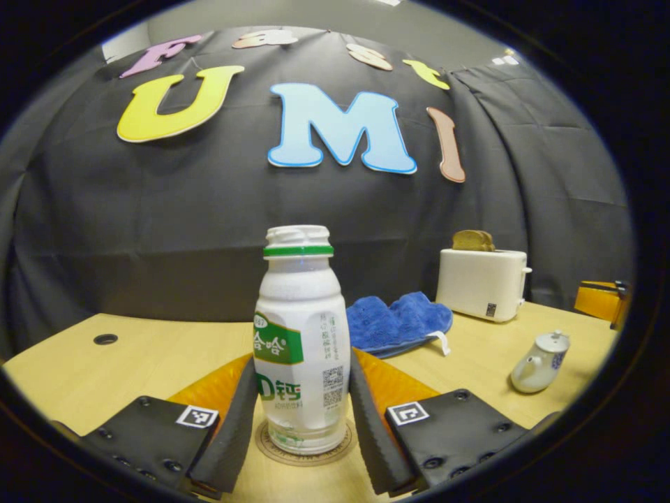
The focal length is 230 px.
[request] Looking at this photo, what's the depth of the surface at <313, 333> in metres? Number only.
[reply] 0.103
[request] Looking at this photo, what's the depth of the surface at <155, 315> in metres? Number only.
[reply] 0.382
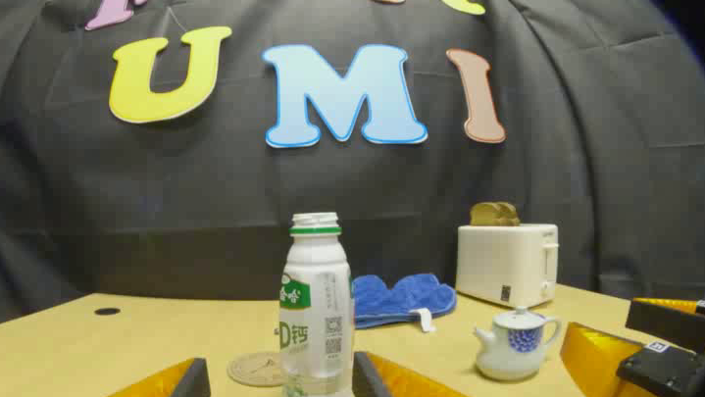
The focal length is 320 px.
[request] Looking at this photo, what's the depth of the coaster at <255, 369> in metres? Number only.
[reply] 0.323
[request] Looking at this photo, what's the depth of the surface at <247, 62> in metres? Number only.
[reply] 0.698
